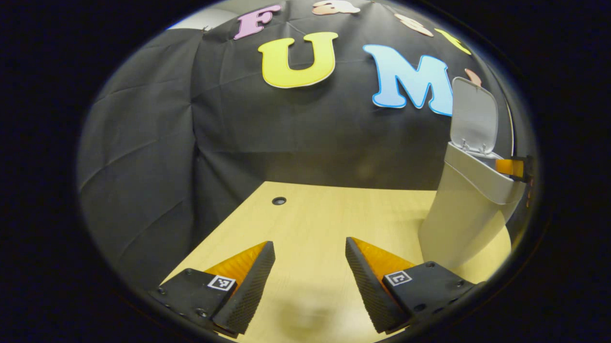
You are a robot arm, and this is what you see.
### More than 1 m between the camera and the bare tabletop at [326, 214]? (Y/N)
N

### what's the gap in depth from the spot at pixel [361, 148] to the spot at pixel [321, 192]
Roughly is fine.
0.09 m

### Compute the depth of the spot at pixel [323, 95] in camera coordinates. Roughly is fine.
0.49 m

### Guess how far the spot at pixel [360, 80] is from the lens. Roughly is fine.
0.43 m

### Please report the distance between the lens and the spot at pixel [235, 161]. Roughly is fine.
0.69 m

